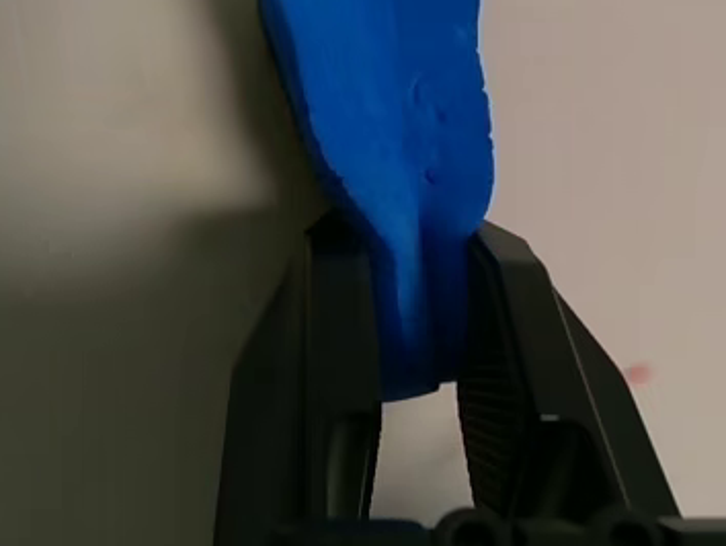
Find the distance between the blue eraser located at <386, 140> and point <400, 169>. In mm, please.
5 millimeters
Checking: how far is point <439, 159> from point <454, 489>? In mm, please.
65 millimeters
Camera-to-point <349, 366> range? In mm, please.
92 millimeters
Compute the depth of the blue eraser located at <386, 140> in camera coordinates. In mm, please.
117 millimeters
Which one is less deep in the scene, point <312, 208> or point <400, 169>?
point <400, 169>
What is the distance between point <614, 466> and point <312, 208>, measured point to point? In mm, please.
71 millimeters
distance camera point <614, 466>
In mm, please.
84 millimeters
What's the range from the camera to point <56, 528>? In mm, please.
136 millimeters
